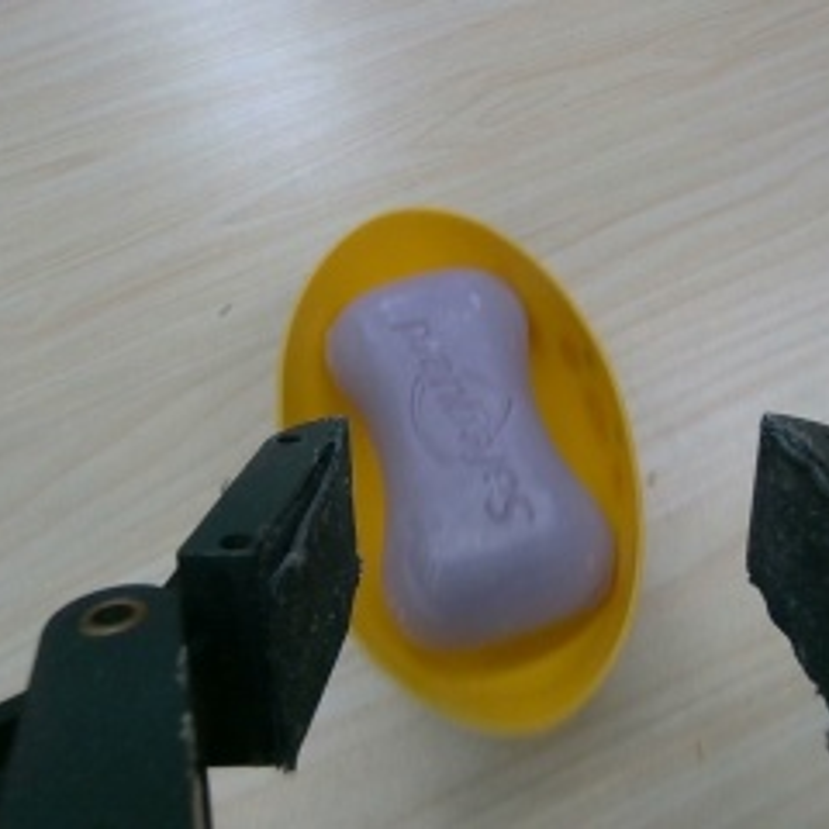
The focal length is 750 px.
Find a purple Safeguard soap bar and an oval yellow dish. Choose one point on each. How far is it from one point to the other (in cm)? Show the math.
Purple Safeguard soap bar: at (495, 544), depth ≈ 15.6 cm
Oval yellow dish: at (512, 685), depth ≈ 15.6 cm
Difference across the image ≈ 3.0 cm
Depth difference = 15.6 - 15.6 = 0.0 cm
Total distance = sqrt(difference across the image^2 + depth difference^2) = sqrt(3.0^2 + 0.0^2) = 3.0 cm
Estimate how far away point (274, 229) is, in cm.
26.1
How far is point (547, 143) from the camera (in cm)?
27.1
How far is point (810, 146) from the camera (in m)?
0.264
